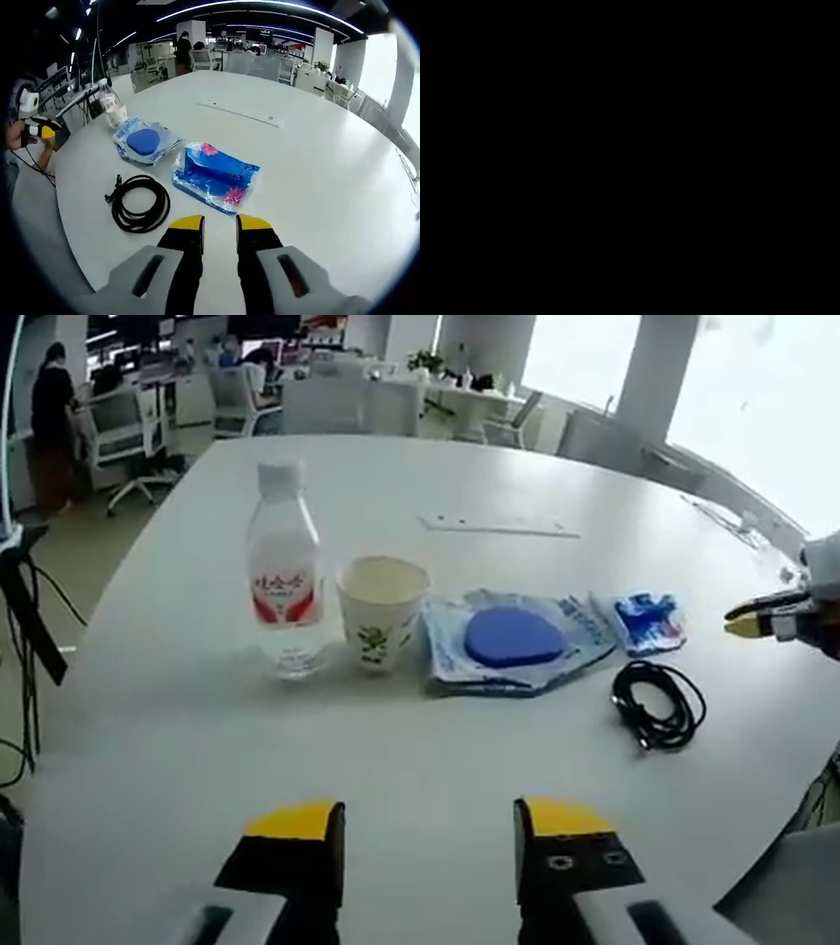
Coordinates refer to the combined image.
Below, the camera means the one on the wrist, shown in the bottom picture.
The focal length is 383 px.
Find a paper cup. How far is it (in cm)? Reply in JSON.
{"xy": [382, 610], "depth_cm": 28.0}
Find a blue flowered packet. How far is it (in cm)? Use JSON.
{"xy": [650, 620], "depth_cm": 43.5}
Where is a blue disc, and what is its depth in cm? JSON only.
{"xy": [510, 641], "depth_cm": 36.6}
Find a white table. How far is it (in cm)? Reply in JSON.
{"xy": [438, 784], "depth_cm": 25.7}
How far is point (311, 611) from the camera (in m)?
0.268
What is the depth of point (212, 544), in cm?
44.6
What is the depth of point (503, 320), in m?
3.948
